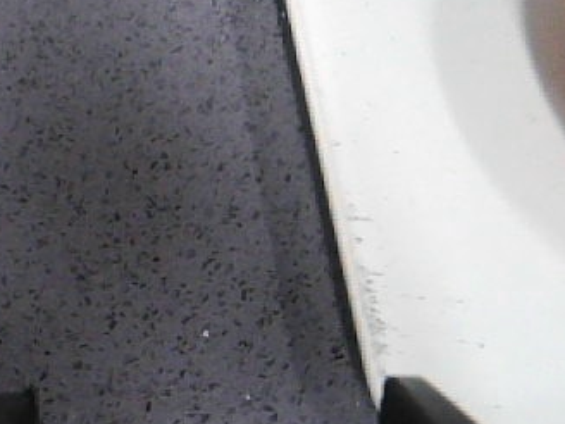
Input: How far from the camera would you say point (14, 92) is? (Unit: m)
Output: 0.269 m.
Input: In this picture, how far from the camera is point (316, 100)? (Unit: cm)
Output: 26.7 cm.
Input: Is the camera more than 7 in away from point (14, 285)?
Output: Yes.
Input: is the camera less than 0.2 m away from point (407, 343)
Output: No.
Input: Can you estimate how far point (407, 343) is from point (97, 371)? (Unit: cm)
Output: 8.8 cm.
